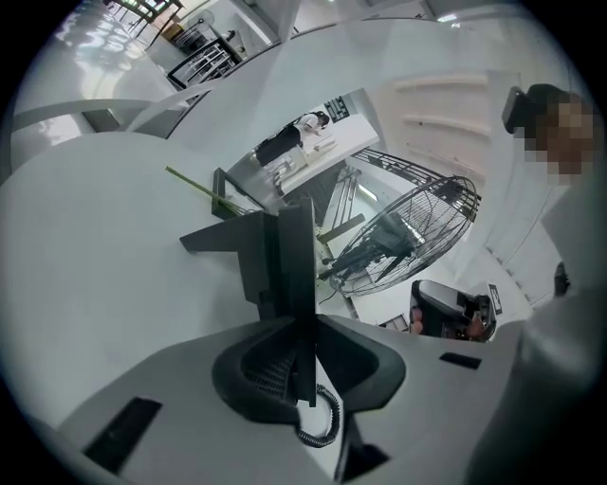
Question: What is the distance between the camera and the point at (203, 299)?
Answer: It's 0.121 m away.

Question: Let me know the depth of the point at (404, 291).
Answer: Roughly 2.603 m.

Question: For this image, determine the depth of the point at (217, 265).
Answer: That's 0.157 m.

Question: Compare the depth of the point at (420, 282) and the point at (191, 287). Which is farther?
Answer: Looks like the point at (420, 282).

Question: Depth-wise, which is further back, the point at (335, 112) or the point at (192, 263)?
Answer: I think the point at (335, 112).

Question: The point at (217, 265) and the point at (335, 112): distance?
Answer: approx 5.230 m

Question: Judging from the image, how far is the point at (203, 299) from the point at (404, 291)?
Answer: Estimated: 3.502 m.

